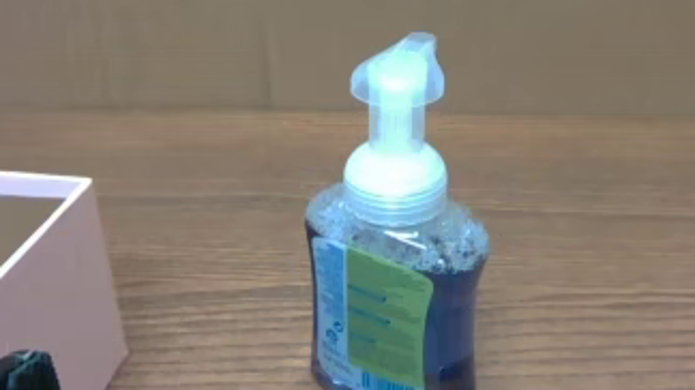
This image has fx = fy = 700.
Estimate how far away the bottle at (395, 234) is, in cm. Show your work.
True span ≈ 7.5 cm
Endpoints: (307, 234), (485, 234)
Span in the image = 485 - 307 = 178 px
Distance = focal length × true span / span in the image = 700 × 7.5 / 178 = 29.5 cm
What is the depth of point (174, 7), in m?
0.599
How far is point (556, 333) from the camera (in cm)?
37.3
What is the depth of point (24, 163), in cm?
54.2
